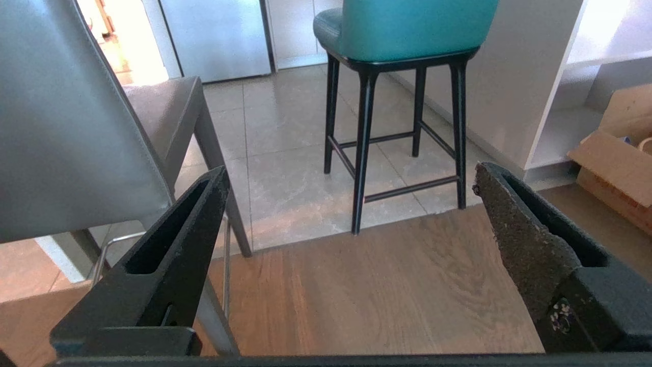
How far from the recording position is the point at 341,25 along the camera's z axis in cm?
77.5

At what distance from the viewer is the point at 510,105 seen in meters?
1.141

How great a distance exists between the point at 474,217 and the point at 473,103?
20.24 inches

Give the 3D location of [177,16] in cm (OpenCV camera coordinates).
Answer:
(-96.5, -107.2, 208.5)

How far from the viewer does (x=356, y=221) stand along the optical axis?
1.051 meters

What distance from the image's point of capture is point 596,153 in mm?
1061

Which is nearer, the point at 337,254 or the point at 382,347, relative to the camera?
the point at 382,347

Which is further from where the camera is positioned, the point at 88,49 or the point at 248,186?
the point at 248,186

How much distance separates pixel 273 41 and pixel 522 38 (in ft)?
5.734

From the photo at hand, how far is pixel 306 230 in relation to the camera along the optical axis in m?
1.107

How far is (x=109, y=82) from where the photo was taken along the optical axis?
0.314 meters

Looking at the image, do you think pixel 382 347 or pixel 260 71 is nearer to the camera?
pixel 382 347

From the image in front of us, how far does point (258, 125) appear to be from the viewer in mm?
1765

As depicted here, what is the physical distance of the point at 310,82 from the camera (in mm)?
2241

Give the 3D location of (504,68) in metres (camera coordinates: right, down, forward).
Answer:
(0.606, -0.404, 1.135)

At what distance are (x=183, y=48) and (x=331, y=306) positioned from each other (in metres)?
2.056

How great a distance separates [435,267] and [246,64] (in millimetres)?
1982
